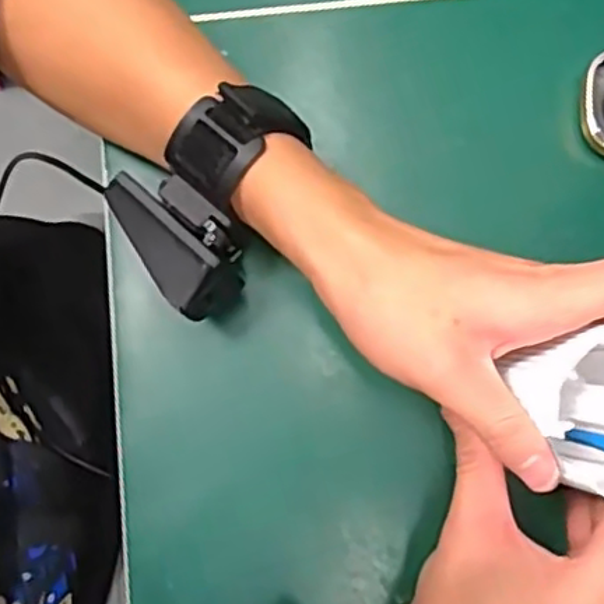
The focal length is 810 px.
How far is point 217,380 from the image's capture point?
1.258ft

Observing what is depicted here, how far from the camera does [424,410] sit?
37.5cm

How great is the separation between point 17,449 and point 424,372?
27.8 cm

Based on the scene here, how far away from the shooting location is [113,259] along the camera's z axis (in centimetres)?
37.5

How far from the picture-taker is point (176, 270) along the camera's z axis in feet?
1.101

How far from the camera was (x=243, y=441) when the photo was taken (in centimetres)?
38.4

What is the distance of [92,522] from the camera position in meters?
0.496

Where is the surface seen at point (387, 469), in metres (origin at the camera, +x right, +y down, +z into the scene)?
(0.040, 0.077, 0.375)

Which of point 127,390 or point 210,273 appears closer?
point 210,273

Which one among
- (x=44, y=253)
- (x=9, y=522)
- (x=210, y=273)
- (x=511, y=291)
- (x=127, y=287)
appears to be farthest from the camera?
(x=44, y=253)

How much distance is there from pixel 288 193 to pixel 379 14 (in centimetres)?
14.1

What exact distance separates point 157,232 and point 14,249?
0.239m

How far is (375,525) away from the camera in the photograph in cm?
37.1

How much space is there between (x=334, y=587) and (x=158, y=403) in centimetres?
11.5

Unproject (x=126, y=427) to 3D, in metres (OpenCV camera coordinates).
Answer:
(-0.080, 0.057, 0.382)

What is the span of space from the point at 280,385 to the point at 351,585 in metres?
0.094

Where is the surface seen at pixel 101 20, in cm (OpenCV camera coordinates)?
(-8.3, -11.6, 33.2)

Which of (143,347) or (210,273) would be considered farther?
(143,347)

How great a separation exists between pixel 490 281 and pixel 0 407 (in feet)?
1.020

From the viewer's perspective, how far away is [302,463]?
38.0cm

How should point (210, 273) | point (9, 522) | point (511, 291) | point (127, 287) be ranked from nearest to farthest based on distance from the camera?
point (511, 291) < point (210, 273) < point (127, 287) < point (9, 522)

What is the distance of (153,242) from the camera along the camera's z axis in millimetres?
345

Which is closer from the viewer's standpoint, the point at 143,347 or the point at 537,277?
the point at 537,277
